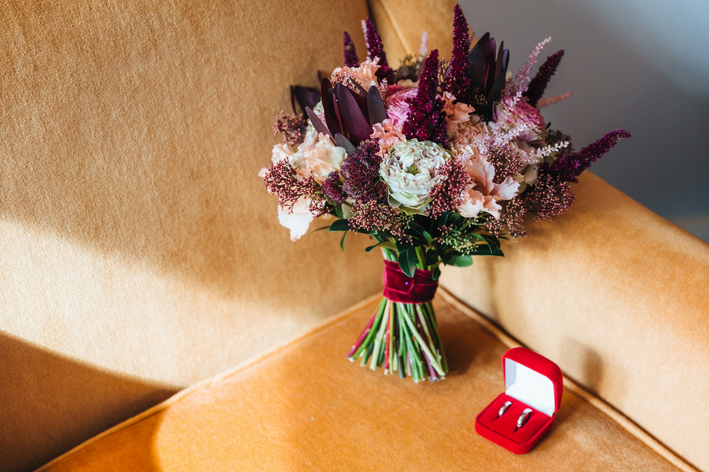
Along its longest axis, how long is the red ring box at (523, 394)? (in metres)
I'd put the red ring box at (523, 394) at 0.086 meters.
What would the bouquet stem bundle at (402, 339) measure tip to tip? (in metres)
Maybe 0.131 meters.
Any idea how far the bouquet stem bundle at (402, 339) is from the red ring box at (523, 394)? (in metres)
Estimated: 0.120 meters.
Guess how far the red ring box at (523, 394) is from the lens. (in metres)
It's roughly 0.523 meters from the lens.
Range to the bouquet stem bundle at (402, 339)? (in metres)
Approximately 0.551 meters.
